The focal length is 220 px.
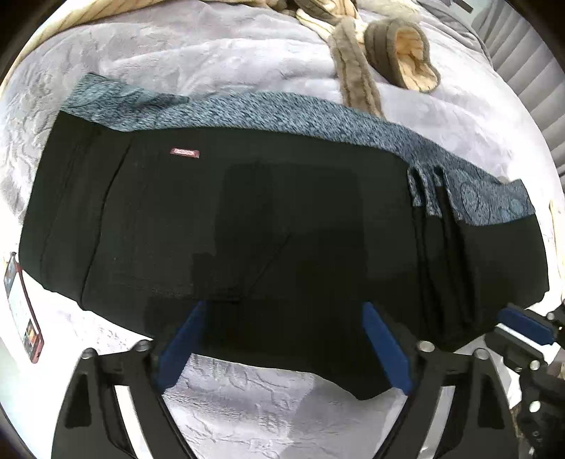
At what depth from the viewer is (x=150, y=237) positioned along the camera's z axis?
116 millimetres

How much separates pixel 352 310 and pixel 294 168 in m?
0.095

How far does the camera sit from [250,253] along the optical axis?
120mm

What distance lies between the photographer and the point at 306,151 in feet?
0.461

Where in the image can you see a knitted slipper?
[403,53]

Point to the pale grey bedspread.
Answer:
(219, 53)

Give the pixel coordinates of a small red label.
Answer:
(184, 153)

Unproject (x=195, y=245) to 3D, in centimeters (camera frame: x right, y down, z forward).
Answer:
(-4.9, 0.5, 11.8)

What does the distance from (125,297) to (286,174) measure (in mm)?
129

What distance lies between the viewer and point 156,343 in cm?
6.4

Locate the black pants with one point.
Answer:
[247, 226]

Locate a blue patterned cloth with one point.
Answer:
[318, 113]

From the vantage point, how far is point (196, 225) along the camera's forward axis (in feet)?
0.396

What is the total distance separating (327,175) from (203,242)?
0.089 metres

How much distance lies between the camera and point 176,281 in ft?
0.367

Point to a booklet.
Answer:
(23, 304)

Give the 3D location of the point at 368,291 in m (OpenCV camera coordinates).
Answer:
(0.054, 0.034, 0.121)

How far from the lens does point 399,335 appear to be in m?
0.070

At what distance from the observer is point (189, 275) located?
0.374ft
